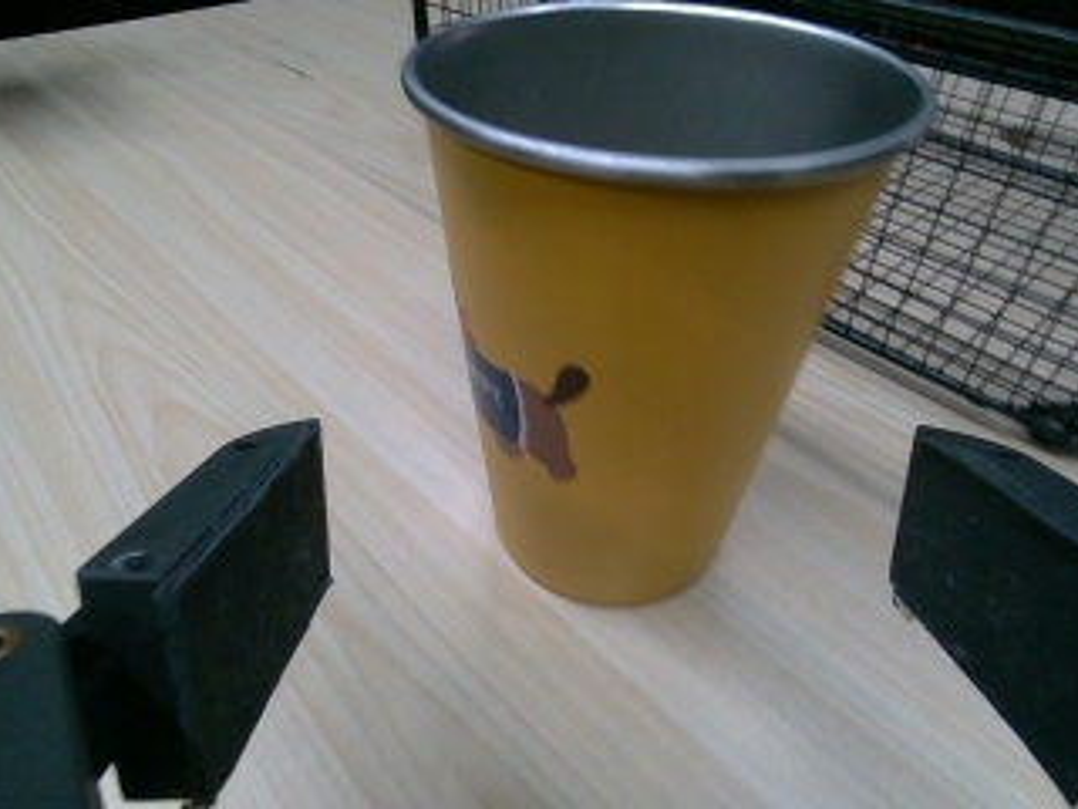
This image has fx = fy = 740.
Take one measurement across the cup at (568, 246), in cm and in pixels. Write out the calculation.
Real size: about 7.0 cm
Edge pixels: (437, 181), (799, 360)
Size in pixels = sqrt((799 - 437)^2 + (360 - 181)^2) = 404 px
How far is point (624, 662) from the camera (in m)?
0.164
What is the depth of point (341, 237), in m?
0.303
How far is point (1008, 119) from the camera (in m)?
0.419
